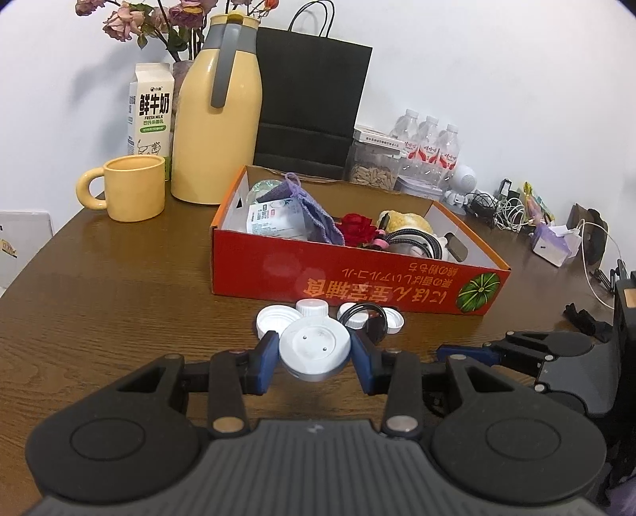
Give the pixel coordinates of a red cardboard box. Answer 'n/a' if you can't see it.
358,278
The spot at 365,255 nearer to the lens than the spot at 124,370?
No.
